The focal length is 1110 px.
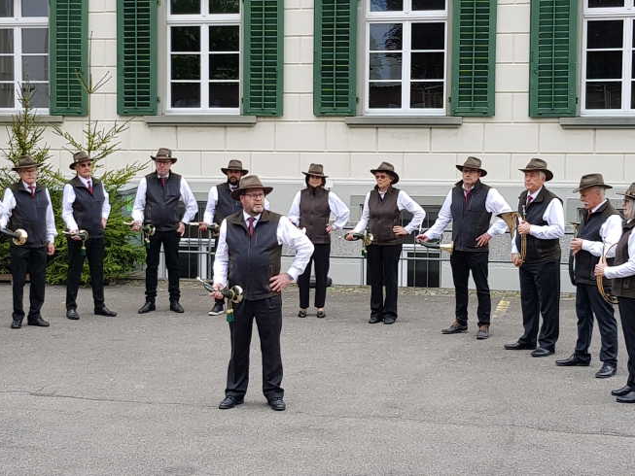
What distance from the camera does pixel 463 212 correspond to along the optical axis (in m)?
11.2

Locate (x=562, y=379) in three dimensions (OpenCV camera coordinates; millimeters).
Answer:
(2005, 1157, 9057)

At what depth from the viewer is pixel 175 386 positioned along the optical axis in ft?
28.7

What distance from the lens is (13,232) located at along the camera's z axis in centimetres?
1143

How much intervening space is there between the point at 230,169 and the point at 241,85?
370 centimetres

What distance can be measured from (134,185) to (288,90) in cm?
262

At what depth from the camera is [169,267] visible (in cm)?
1304

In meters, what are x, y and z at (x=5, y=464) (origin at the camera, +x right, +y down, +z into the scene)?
(-1.83, 1.33, 6.47)

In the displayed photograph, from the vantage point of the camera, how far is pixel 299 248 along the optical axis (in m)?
8.02

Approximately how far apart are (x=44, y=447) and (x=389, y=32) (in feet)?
33.5

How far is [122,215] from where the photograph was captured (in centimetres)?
1507

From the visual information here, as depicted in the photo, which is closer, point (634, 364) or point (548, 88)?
point (634, 364)

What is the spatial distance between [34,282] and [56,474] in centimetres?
577

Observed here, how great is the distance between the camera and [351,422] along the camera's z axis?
7.59m

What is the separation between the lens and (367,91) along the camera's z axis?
1581cm

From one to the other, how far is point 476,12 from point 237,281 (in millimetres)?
8412

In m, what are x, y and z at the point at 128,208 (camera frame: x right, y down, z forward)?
(-2.63, -0.41, 15.44)

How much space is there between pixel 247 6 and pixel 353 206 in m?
3.25

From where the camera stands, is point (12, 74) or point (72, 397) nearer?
point (72, 397)

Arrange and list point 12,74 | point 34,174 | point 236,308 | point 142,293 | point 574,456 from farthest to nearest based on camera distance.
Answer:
1. point 12,74
2. point 142,293
3. point 34,174
4. point 236,308
5. point 574,456

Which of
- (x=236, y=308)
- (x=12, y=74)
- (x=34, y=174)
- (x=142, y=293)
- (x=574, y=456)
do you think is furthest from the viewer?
(x=12, y=74)

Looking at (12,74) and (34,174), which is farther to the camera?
(12,74)

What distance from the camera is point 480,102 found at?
1524cm
